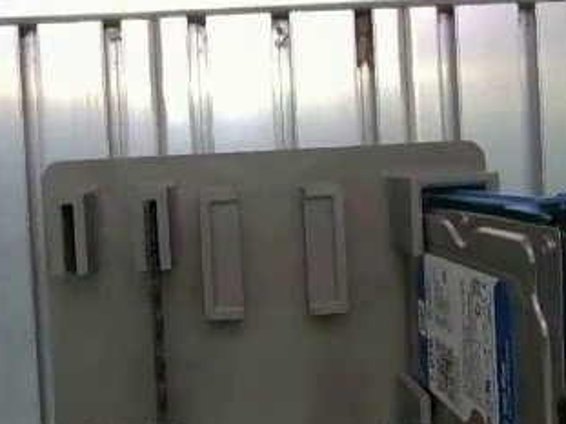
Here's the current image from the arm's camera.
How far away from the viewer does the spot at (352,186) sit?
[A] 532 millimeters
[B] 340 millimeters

B

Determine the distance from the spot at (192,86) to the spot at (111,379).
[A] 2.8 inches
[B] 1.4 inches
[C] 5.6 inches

C

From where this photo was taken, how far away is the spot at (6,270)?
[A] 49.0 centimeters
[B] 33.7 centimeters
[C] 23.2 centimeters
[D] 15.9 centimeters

B

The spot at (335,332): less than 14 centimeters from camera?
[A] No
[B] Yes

A

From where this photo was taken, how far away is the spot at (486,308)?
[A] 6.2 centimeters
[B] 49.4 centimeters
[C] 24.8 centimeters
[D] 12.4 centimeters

C

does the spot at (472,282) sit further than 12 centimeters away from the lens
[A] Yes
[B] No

A

